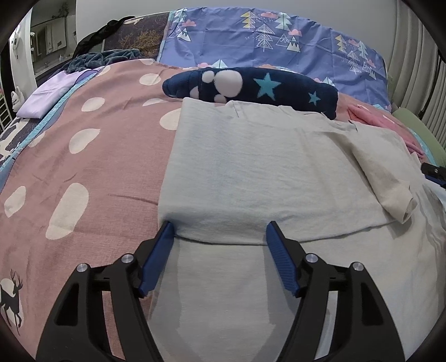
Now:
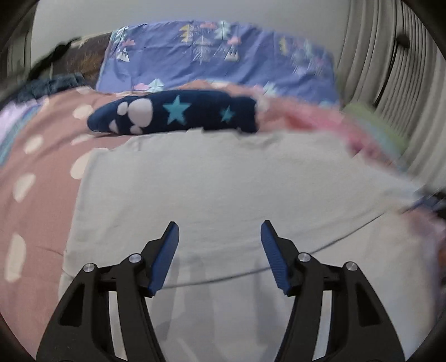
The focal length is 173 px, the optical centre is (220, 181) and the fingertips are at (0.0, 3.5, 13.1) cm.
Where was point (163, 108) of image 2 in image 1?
[254, 82]
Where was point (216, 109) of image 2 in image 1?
[304, 92]
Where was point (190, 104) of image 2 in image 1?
[280, 82]
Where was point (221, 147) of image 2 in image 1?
[318, 124]
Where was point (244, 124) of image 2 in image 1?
[327, 109]
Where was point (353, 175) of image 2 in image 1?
[412, 173]
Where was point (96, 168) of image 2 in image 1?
[195, 121]
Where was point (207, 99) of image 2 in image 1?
[297, 81]
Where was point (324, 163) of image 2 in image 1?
[393, 156]
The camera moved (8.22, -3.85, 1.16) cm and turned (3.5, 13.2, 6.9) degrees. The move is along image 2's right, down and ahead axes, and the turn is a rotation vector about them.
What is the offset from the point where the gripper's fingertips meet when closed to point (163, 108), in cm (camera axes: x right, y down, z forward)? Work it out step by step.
Same point in image 1: (254, 82)
Lens distortion: too large to triangulate
Estimated depth ~ 29.3 cm
Right of the camera ~ -10.9 cm
Down from the camera ~ -13.9 cm
Offset = (right, down, depth) - fingertips = (-10.9, -13.9, 29.3) - (0.0, 3.5, 13.1) = (-10.9, -17.4, 16.2) cm
Is that point where the fingertips would close? no
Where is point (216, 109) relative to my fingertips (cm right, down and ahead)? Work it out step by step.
Same point in image 1: (304, 92)
Lens distortion: too large to triangulate
Estimated depth ~ 29.1 cm
Right of the camera ~ -0.7 cm
Down from the camera ~ -13.0 cm
Offset = (right, down, depth) - fingertips = (-0.7, -13.0, 29.1) - (0.0, 3.5, 13.1) = (-0.7, -16.5, 16.0) cm
Is that point where the fingertips would close? no
